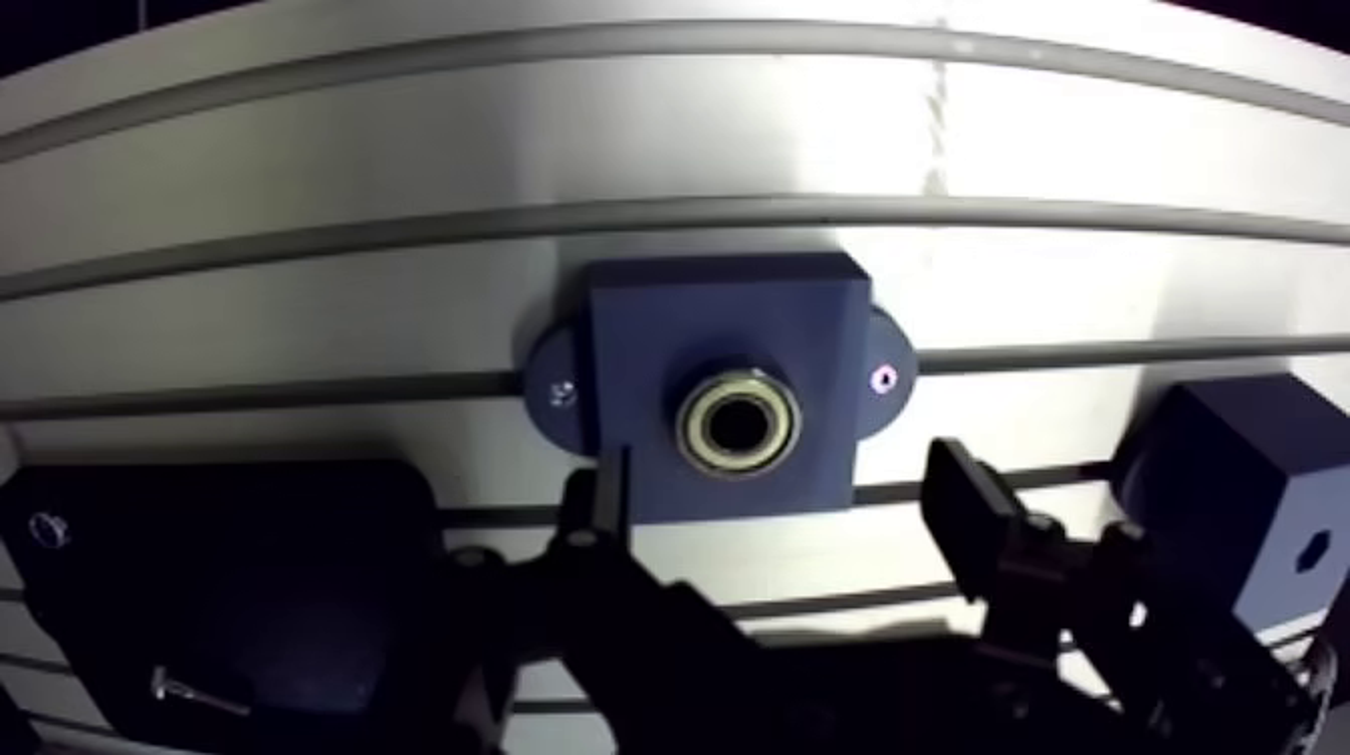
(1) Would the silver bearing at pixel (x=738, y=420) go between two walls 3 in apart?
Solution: Yes
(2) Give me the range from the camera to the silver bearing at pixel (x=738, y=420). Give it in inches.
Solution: 8.2 in
